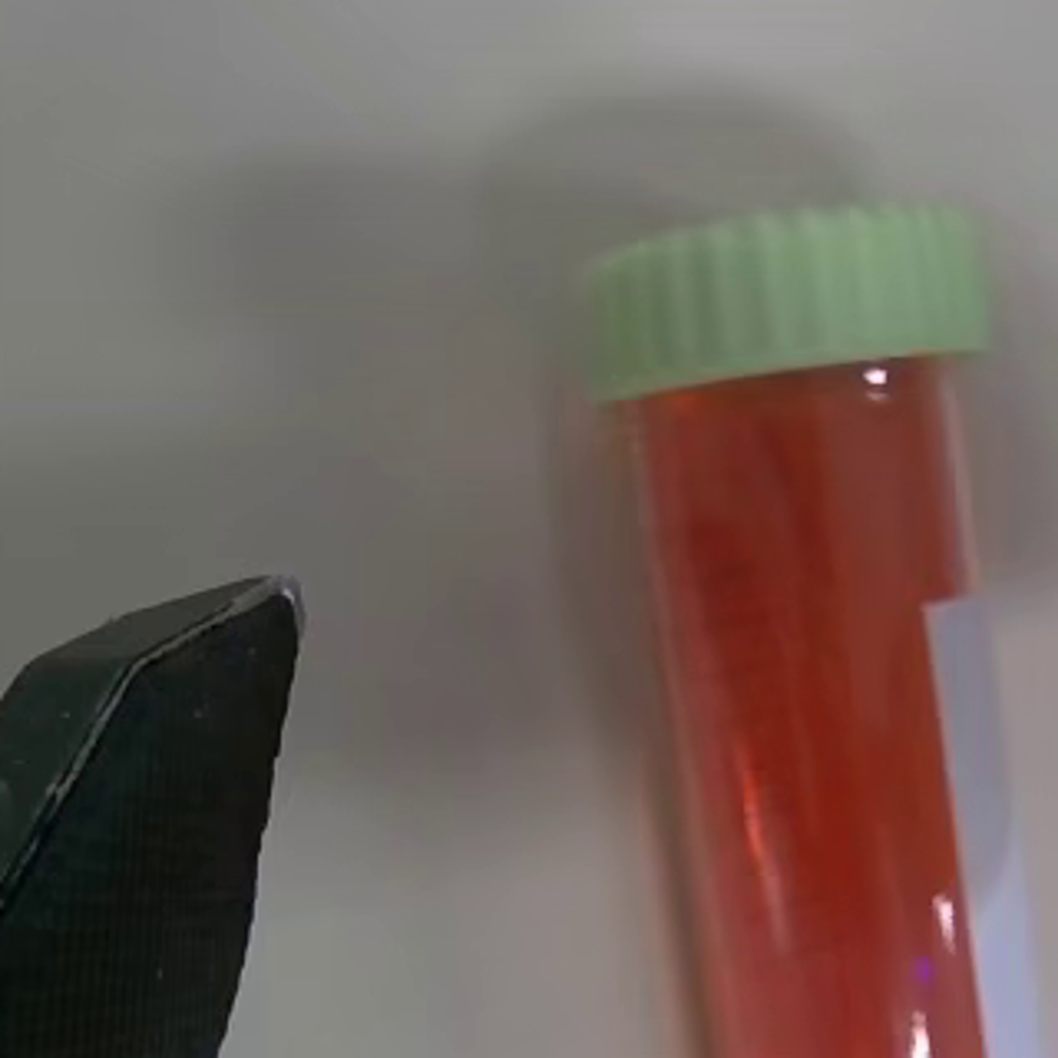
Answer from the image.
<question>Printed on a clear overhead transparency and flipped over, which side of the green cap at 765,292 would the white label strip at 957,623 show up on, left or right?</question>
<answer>left</answer>
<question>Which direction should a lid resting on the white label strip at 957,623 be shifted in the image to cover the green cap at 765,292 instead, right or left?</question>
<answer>left</answer>
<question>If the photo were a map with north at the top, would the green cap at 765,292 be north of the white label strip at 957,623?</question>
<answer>yes</answer>
